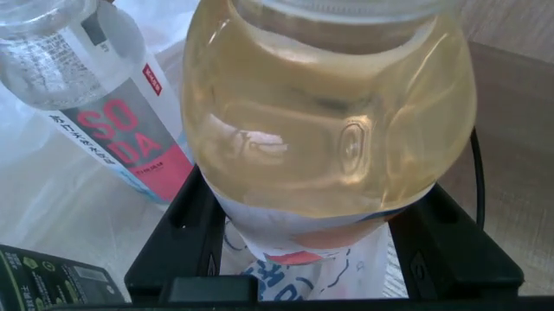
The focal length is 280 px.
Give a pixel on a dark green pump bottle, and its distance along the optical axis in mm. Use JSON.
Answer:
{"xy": [52, 276], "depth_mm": 161}

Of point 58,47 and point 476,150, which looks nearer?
point 58,47

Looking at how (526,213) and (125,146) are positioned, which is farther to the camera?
(526,213)

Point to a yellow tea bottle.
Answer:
(329,121)

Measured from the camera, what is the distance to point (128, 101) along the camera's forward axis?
12.3cm

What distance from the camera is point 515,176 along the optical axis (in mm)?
233

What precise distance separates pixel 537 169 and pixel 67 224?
0.397 m

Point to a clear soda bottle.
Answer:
[95,95]

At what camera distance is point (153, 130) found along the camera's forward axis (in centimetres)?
14.3

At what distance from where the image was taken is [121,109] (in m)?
0.122

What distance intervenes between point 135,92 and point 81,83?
0.022m

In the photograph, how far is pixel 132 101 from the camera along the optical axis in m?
0.125

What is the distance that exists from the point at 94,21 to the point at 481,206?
27.5 cm

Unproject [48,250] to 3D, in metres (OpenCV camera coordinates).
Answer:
(-0.185, 0.079, 0.227)

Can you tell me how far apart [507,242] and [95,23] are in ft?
0.941

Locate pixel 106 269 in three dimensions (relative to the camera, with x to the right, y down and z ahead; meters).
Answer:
(-0.135, 0.093, 0.223)

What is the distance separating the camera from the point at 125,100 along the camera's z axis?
4.76 inches

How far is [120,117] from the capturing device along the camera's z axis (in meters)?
0.125

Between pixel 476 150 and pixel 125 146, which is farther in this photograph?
pixel 476 150

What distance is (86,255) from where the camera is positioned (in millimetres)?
228
